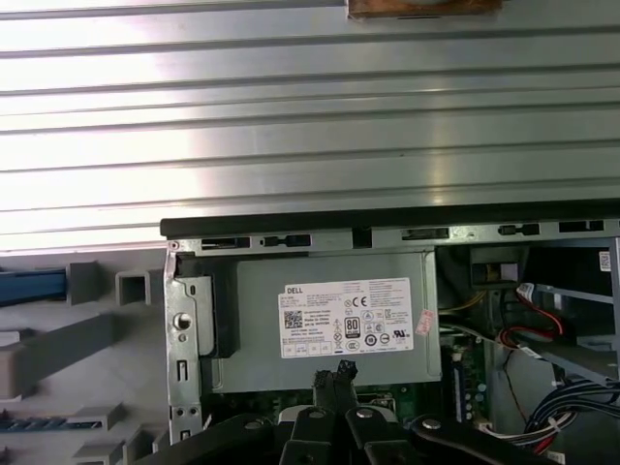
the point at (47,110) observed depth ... 0.379 m
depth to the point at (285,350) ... 0.221 m
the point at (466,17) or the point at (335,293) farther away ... the point at (466,17)
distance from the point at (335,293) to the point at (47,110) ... 0.355 m
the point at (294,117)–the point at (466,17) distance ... 0.204 m
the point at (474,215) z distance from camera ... 0.215 m
